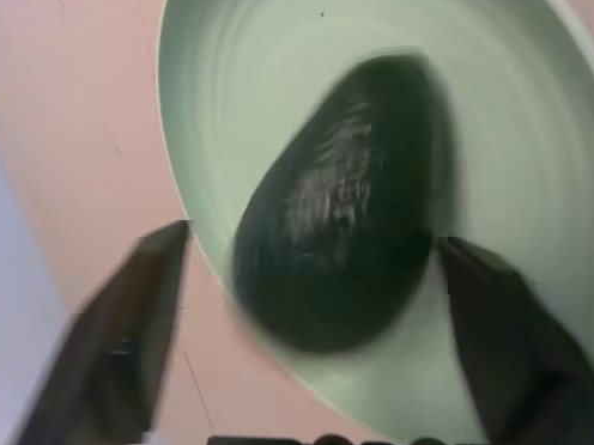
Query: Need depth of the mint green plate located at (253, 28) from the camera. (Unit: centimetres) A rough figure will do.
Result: About 17 centimetres.
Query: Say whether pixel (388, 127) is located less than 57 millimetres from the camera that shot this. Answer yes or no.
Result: No
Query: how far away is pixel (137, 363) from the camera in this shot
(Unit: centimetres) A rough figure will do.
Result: 8 centimetres, roughly.
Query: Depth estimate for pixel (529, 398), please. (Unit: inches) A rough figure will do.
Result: It's about 3 inches away.
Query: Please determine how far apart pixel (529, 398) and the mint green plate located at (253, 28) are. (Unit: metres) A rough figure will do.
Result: About 0.14 metres apart.
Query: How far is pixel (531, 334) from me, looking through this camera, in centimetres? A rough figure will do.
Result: I'd say 9 centimetres.
